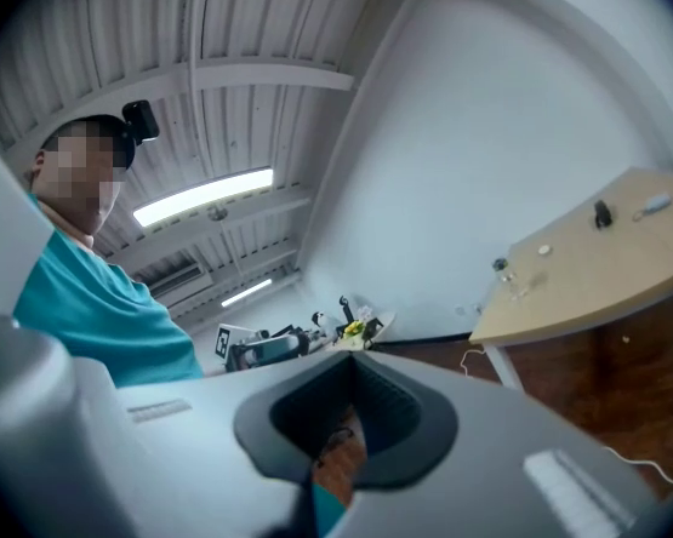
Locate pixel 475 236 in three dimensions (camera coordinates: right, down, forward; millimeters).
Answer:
(960, -222, 1058)

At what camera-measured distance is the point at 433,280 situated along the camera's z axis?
1516mm

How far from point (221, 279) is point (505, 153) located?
3.60m

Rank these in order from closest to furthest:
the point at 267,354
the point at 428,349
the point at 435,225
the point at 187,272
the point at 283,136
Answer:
1. the point at 267,354
2. the point at 435,225
3. the point at 283,136
4. the point at 428,349
5. the point at 187,272

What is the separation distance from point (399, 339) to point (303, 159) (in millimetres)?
2600

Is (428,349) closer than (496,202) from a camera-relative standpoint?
No

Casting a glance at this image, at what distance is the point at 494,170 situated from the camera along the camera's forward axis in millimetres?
774

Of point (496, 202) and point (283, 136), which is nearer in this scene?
point (496, 202)

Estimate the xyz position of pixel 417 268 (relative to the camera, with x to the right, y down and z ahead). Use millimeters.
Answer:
(748, -4, 1594)

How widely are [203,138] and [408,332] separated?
2.85 metres

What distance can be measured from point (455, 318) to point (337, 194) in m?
1.76

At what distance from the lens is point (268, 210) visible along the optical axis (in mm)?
1967

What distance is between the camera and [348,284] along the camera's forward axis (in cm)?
270.1

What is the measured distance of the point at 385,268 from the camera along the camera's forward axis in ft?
6.37

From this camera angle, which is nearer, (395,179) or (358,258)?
(395,179)

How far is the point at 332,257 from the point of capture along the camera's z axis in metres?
2.69

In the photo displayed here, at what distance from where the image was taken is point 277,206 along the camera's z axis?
2.00m

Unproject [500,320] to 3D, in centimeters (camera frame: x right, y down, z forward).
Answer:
(49.2, 15.9, 42.5)

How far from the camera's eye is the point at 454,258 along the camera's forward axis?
1265 mm

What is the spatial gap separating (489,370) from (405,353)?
121.4 cm

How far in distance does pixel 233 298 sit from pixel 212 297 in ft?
2.11

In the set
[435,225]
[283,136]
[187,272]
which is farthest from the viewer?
[187,272]

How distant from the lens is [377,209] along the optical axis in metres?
1.64
